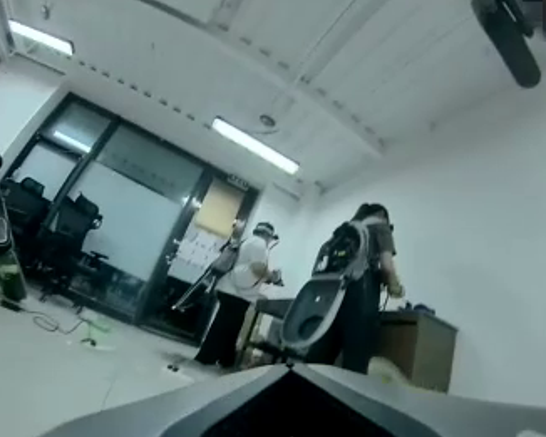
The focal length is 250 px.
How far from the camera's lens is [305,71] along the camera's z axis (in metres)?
2.525

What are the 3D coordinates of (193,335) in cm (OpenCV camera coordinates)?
(-106.8, 153.7, 305.4)

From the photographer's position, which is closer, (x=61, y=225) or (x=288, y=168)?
(x=61, y=225)

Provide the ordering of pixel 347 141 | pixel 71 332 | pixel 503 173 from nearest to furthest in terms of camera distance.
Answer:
pixel 71 332
pixel 503 173
pixel 347 141

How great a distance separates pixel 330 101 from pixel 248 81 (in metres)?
0.974

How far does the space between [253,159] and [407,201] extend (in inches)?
91.73

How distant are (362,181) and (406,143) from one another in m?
0.706

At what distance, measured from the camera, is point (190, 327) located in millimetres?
3086

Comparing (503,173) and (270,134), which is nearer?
(503,173)

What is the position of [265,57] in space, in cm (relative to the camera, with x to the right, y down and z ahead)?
(-8.7, -168.5, 245.0)

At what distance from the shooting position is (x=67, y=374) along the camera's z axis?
0.688 meters

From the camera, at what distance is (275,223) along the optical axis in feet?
12.533

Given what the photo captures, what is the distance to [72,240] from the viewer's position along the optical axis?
2.051 m

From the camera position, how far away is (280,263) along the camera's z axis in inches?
142.06

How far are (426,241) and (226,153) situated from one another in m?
2.997

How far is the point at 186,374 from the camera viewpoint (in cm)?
136.5

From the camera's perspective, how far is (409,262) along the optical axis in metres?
1.904

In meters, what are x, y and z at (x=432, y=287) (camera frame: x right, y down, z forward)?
(1.166, 0.483, 1.603)

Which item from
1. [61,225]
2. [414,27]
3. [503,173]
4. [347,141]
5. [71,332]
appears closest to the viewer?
[71,332]

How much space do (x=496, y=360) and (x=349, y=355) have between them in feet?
2.841

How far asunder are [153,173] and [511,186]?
4061 millimetres

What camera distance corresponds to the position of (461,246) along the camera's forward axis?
61.25 inches

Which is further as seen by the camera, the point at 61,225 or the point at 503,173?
the point at 61,225
